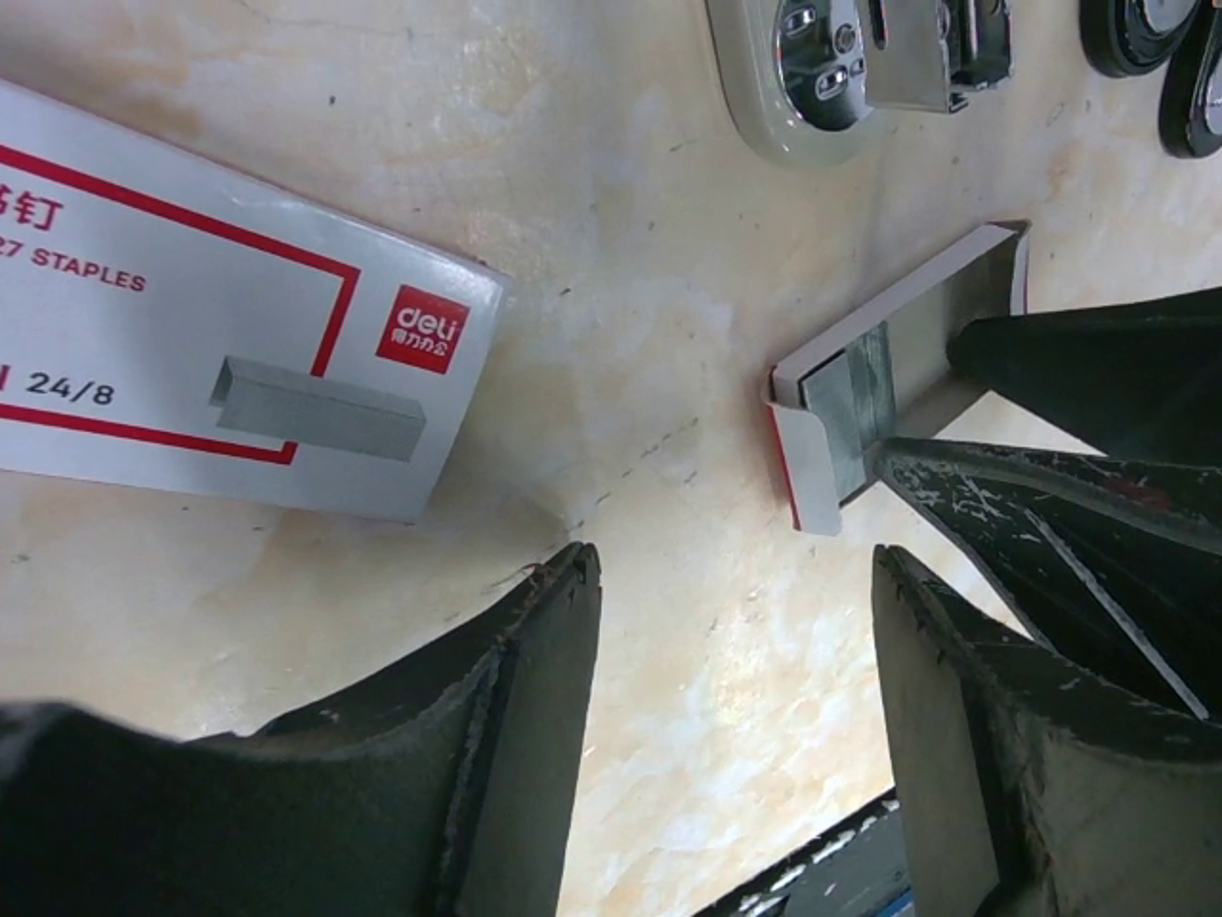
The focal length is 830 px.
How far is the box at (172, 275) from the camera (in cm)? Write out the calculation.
True size ≈ 3.8 cm
Endpoints: (93, 480), (215, 165)
Apparent size = √((215 - 93)² + (480 - 165)²) = 338 px
Depth = focal length · true size / apparent size = 830 · 3.8 / 338 = 9.3 cm
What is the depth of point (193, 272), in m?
0.089
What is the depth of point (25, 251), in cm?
7.9
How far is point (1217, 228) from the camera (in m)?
0.266
